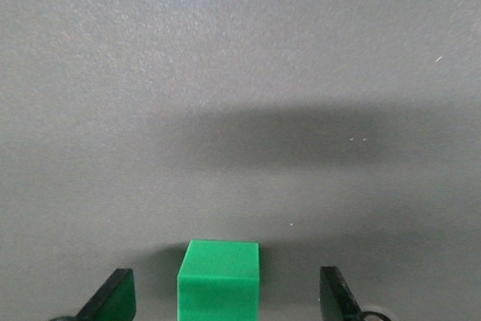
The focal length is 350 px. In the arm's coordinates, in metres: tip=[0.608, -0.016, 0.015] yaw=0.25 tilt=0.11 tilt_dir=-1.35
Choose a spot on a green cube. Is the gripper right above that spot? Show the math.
Green cube: pixel (218, 294)
Going straight down, the gripper lands at: (228, 293)
Gap right in the image: about -0.004 m
Gap up in the image: about 0.006 m
Image right, in the arm's axes = (cos(yaw), sin(yaw)) = (cos(0.25), sin(0.25)) = (0.969, 0.247)
Image up, in the arm's axes = (-sin(yaw), cos(yaw)) = (-0.247, 0.969)
Move = gap right * image right + gap up * image up = -0.004 * (0.969, 0.247) + 0.006 * (-0.247, 0.969) = (-0.005, 0.005) m
Goal = tip + move = (0.608, -0.016) + (-0.005, 0.005) = (0.603, -0.011) m
Distance to move = sqrt((-0.005)^2 + 0.005^2) = 0.007 m
Lined up (within 0.02 m)? 0.007 < 0.02, so yes
